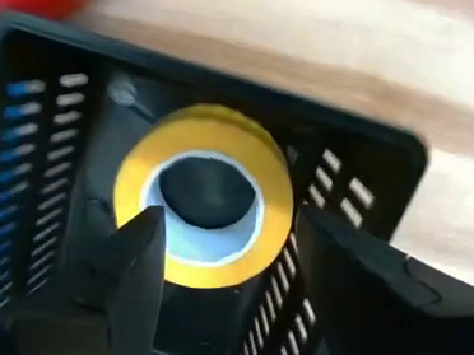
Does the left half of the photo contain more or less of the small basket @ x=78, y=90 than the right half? more
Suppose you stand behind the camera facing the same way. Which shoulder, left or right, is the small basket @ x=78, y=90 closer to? left
